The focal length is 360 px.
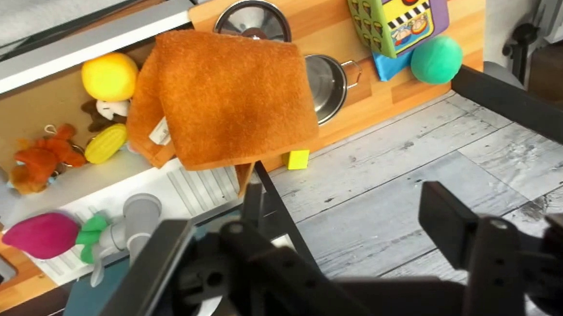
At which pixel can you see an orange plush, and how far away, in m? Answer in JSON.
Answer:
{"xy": [45, 158], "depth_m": 0.466}

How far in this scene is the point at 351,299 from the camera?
7.7 centimetres

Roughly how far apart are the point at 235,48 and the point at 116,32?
0.478ft

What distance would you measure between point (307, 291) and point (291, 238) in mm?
286

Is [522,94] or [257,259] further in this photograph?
[522,94]

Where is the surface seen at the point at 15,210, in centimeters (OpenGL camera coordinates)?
(-35.6, -7.1, -48.2)

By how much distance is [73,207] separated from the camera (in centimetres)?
46.5

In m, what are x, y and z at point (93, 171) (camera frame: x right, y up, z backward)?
(-0.266, -0.020, -0.508)

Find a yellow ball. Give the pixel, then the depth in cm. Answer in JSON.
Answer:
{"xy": [110, 77], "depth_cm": 43.6}

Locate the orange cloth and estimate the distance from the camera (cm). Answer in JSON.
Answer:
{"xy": [235, 99], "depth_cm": 40.4}

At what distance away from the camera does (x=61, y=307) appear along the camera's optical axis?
0.492 metres

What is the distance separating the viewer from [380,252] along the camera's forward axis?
37.5cm

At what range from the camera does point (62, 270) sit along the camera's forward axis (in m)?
0.504

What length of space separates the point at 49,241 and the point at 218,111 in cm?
26.2

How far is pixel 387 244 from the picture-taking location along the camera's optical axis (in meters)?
0.379

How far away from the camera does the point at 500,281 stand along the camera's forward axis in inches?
3.28

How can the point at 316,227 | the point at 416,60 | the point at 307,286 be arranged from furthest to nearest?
the point at 416,60, the point at 316,227, the point at 307,286

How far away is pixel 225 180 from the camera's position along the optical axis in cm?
51.2

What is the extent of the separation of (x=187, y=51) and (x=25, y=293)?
0.417m

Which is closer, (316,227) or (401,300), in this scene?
(401,300)
